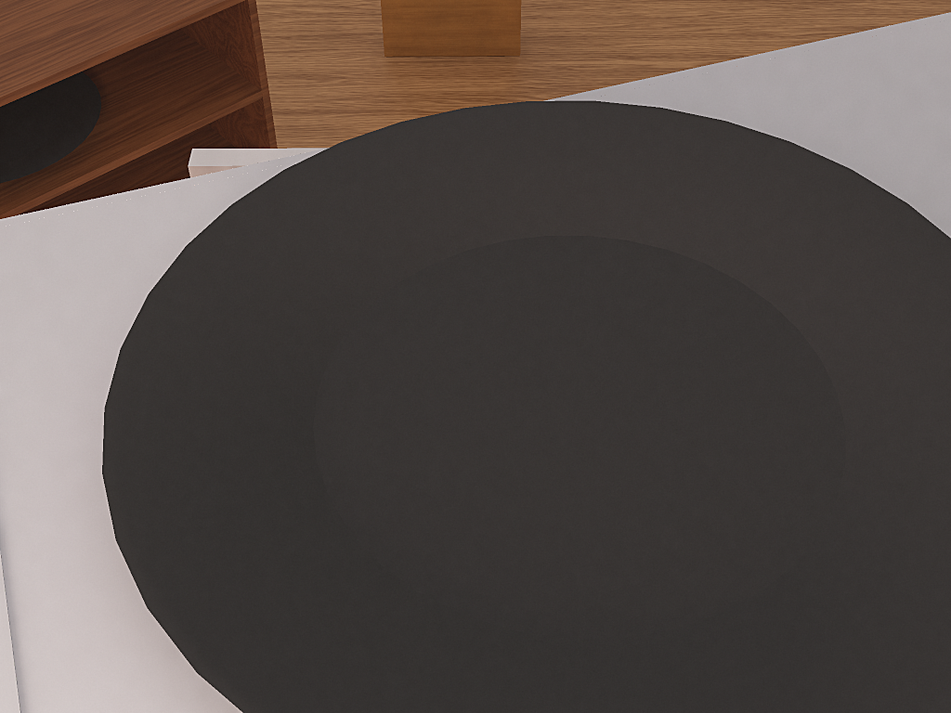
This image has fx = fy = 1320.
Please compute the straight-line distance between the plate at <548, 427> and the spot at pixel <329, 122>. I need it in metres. 2.26
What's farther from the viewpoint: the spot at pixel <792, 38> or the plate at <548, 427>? spot at pixel <792, 38>
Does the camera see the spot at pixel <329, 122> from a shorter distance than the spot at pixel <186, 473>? no
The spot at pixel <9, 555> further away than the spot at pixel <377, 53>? no
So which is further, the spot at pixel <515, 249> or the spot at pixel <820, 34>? spot at pixel <820, 34>
